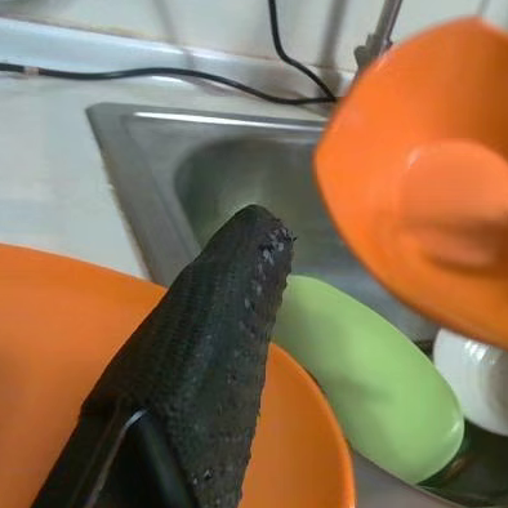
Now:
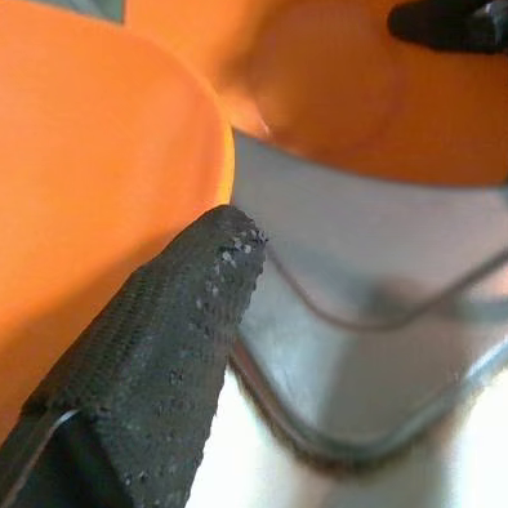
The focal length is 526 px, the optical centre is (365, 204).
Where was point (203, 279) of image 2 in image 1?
on the gripper
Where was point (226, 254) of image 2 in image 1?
on the gripper
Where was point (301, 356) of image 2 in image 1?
out of view
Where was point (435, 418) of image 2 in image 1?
out of view
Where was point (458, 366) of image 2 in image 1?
out of view
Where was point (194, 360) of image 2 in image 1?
on the gripper
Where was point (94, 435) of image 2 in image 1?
on the gripper
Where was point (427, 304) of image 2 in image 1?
out of view
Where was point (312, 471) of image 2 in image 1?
out of view
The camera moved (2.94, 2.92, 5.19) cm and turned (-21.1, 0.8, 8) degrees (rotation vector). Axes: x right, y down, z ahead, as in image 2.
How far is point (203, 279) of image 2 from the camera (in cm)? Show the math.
In image 1: it moves with the camera, so can't triangulate
Depth ≈ 7.6 cm
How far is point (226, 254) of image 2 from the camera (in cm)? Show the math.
In image 1: it moves with the camera, so can't triangulate
Depth ≈ 8.4 cm
